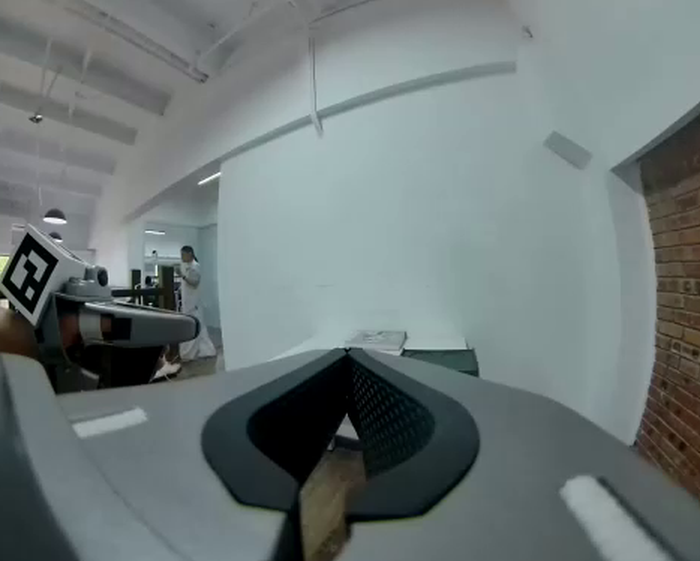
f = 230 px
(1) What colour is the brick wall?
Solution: Reddish brown
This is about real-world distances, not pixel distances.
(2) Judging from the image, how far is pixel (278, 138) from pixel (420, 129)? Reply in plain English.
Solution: Pixel (278, 138) and pixel (420, 129) are 973 millimeters apart.
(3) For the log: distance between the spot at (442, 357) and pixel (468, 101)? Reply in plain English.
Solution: distance from the spot at (442, 357) to pixel (468, 101) is roughly 1200 millimeters
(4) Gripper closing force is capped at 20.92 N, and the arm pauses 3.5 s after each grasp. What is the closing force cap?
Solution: 20.92 N
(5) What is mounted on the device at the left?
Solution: A black-and-white square marker
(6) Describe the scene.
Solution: A grey gripper with black, textured jaws fills the foreground of a white-walled room with a high beamed ceiling. Another device carrying a black-and-white marker is at the left, and a person in light clothing stands in the background. A brick surface is visible on the right.
